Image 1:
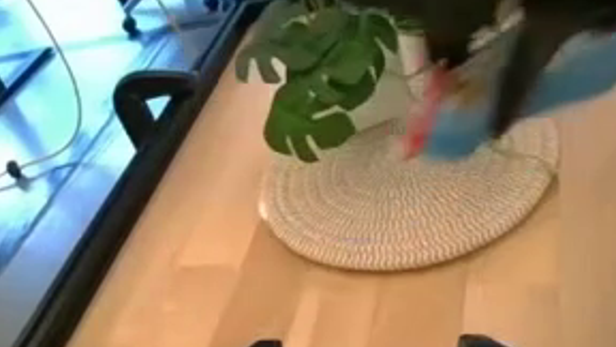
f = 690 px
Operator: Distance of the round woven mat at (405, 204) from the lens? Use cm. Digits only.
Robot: 42.4
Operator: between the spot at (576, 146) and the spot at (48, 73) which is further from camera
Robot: spot at (48, 73)
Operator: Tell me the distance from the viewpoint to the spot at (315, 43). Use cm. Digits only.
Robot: 41.6
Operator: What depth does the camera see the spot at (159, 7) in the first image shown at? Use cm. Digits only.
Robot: 326.7
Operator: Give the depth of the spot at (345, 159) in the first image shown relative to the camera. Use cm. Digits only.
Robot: 47.3
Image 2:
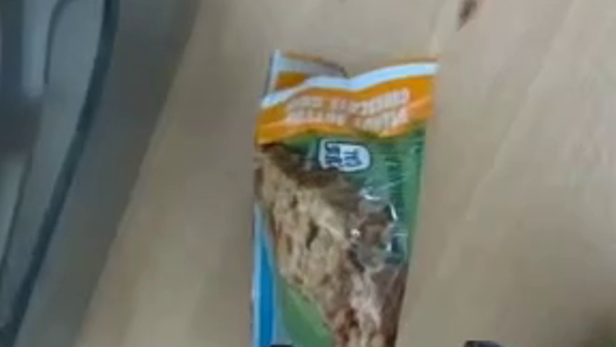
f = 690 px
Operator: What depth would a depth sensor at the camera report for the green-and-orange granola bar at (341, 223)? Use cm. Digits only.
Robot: 12.8
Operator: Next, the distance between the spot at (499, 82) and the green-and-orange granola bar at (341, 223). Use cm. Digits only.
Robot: 4.8
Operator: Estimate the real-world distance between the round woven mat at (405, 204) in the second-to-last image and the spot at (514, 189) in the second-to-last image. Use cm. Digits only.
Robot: 6.4
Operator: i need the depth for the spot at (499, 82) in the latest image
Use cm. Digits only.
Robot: 14.7
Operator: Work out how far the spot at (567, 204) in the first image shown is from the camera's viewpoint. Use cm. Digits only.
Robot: 40.3
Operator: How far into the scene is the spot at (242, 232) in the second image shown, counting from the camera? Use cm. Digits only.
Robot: 14.7
